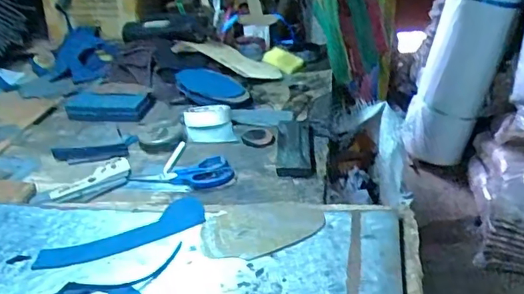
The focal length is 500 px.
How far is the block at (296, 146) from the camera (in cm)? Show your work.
Opposite edges: (296, 120), (296, 177)
Physical size parallel to the image plane ≈ 9.1 cm
Apparent size = 177 - 120 = 57 px
Distance = focal length · physical size / apparent size = 500 · 9.1 / 57 = 79.8 cm
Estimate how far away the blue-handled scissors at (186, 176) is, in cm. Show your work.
Opposite edges: (126, 187), (228, 162)
Physical size parallel to the image plane ≈ 15.7 cm
Apparent size = √((228 - 126)² + (187 - 162)²) = 105 px
Distance = focal length · physical size / apparent size = 500 · 15.7 / 105 = 74.8 cm
